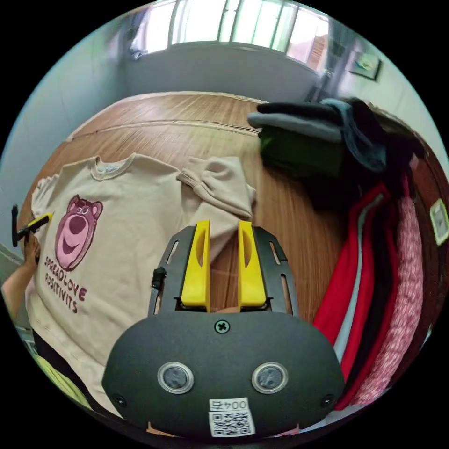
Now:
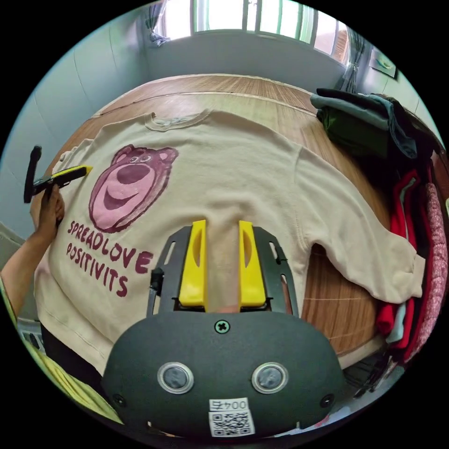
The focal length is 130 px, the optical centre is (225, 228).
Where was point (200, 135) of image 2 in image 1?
[121, 187]
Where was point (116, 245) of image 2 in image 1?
[70, 280]
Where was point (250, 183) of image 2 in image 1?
[142, 239]
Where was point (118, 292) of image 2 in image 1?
[73, 310]
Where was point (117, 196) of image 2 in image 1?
[69, 243]
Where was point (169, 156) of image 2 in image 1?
[97, 211]
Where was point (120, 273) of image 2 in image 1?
[73, 299]
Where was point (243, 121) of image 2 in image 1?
[157, 166]
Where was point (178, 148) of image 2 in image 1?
[104, 202]
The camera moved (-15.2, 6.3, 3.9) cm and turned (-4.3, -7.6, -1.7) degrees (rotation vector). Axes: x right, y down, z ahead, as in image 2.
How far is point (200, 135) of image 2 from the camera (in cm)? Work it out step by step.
Match in image 1: (121, 187)
Lens distortion: too large to triangulate
Depth ≈ 21.4 cm
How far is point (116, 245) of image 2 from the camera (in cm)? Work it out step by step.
Match in image 1: (70, 280)
Lens distortion: too large to triangulate
Depth ≈ 14.0 cm
